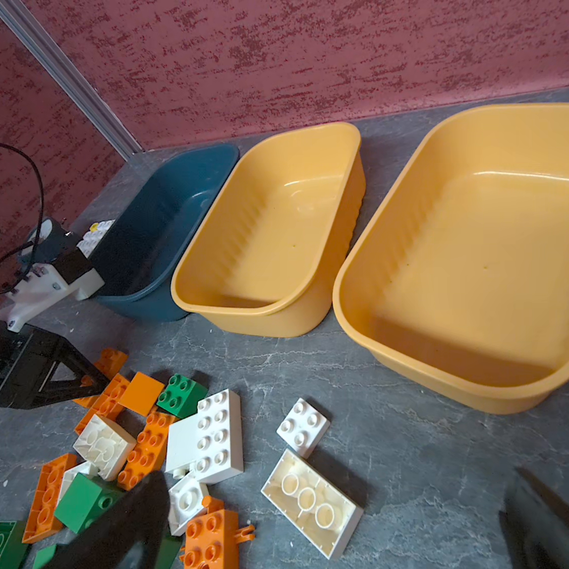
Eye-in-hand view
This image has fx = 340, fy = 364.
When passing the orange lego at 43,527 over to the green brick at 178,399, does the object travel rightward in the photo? Yes
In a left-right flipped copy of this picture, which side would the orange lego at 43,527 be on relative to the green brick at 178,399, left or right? Right
